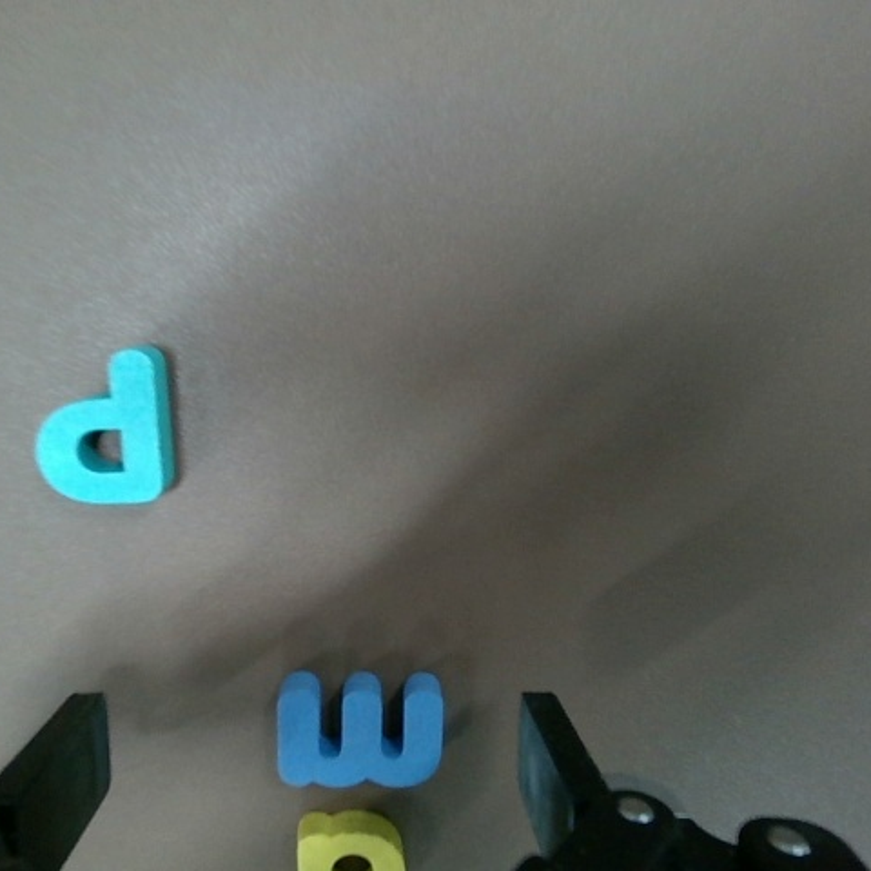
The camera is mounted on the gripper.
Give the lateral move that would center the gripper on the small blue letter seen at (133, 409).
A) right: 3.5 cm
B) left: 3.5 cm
B) left: 3.5 cm
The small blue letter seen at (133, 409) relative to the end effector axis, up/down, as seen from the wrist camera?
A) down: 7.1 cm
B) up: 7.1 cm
B) up: 7.1 cm
